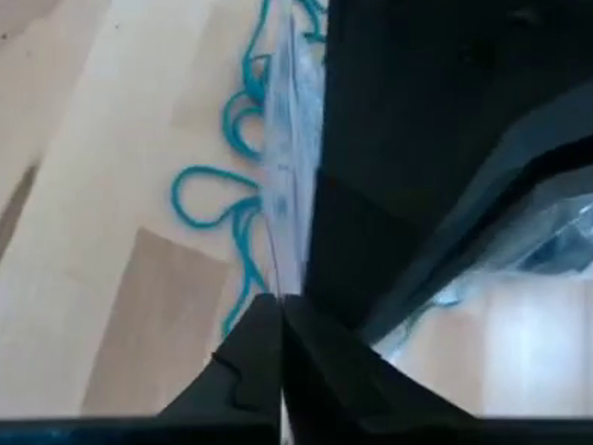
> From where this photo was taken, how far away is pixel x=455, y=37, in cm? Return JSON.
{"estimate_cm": 8.7}
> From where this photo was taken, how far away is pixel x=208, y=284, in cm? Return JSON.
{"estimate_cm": 20.8}
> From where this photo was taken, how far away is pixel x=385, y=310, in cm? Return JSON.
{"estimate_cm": 10.1}
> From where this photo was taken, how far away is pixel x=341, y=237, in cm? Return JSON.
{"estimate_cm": 10.3}
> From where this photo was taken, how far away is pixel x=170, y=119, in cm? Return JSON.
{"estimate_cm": 21.5}
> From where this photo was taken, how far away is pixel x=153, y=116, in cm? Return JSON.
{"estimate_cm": 21.1}
